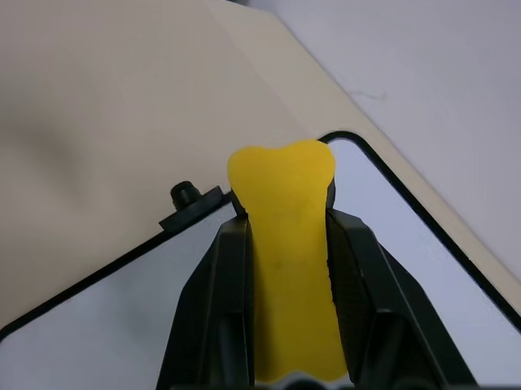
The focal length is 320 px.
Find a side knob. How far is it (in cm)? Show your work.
Pixel: (186, 195)
Endpoints: (177, 184), (189, 204)
Apparent span = √((189 − 177)² + (204 − 184)²) = 23 px
Real span ≈ 1.0 cm
Depth = focal length × real span ÷ apparent span = 320 × 1.0 ÷ 23 = 13.9 cm
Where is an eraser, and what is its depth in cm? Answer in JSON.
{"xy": [286, 244], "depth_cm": 8.9}
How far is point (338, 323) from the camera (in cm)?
8.2
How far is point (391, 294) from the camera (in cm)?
6.3
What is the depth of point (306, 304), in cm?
8.5
